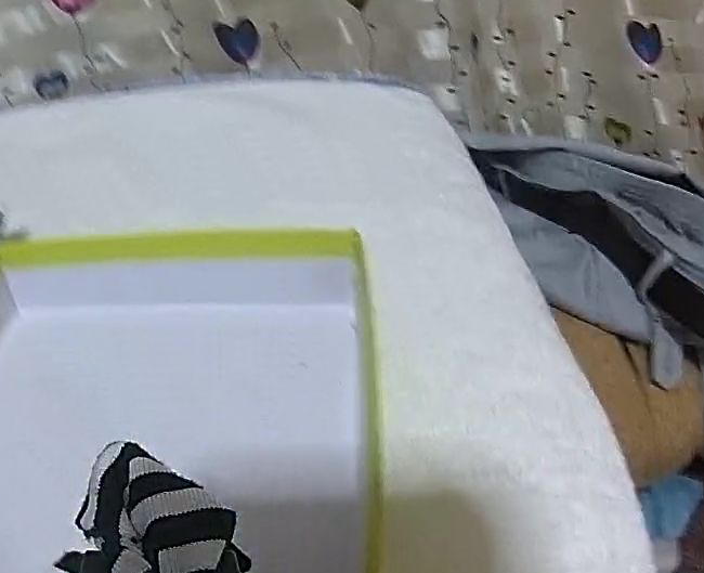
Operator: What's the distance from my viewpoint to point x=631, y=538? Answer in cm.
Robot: 18
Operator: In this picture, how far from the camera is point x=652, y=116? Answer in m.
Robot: 0.72
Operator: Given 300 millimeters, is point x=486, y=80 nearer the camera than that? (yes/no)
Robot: No
